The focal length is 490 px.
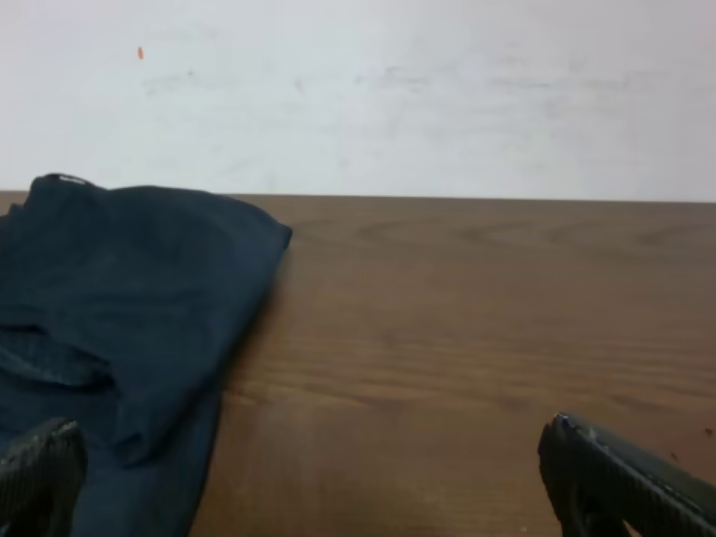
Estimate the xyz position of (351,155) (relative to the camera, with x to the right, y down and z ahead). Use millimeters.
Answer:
(-10, -137, 593)

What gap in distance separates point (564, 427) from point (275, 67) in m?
0.532

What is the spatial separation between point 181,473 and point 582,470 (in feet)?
0.704

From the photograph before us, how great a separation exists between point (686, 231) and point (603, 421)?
1.190ft

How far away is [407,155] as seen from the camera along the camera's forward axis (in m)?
0.597

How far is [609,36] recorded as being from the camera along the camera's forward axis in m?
0.544

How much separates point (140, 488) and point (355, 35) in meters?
0.481

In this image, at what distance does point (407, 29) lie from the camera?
527 millimetres

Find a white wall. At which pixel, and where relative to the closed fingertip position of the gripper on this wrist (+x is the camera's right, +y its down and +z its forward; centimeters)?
(357, 90), offset (0.7, -23.7, 46.0)

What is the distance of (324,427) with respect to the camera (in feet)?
0.985

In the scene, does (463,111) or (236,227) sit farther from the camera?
(463,111)

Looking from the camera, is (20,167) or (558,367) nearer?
(558,367)

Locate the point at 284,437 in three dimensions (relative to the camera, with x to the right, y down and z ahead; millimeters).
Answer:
(-45, 103, 291)

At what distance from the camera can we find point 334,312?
1.325 ft

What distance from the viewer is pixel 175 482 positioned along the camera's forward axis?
0.769 feet

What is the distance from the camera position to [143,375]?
0.773ft

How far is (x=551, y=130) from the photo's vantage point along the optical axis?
23.31 inches

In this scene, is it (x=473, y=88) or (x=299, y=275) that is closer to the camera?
(x=299, y=275)
